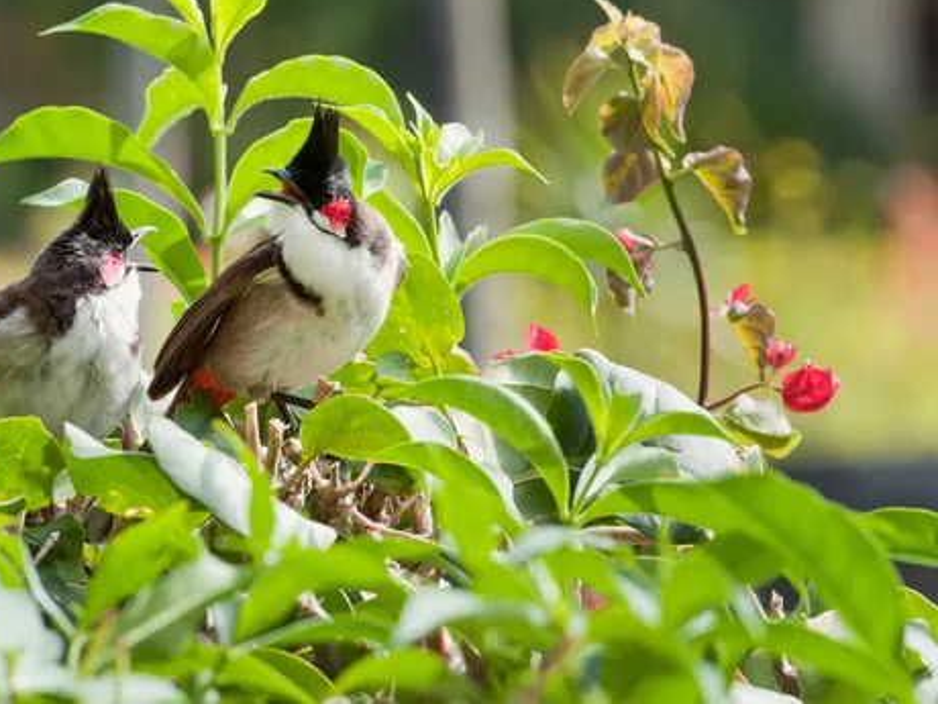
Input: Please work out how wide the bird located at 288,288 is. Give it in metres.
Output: 0.07 metres
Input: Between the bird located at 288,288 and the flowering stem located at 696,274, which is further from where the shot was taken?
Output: the bird
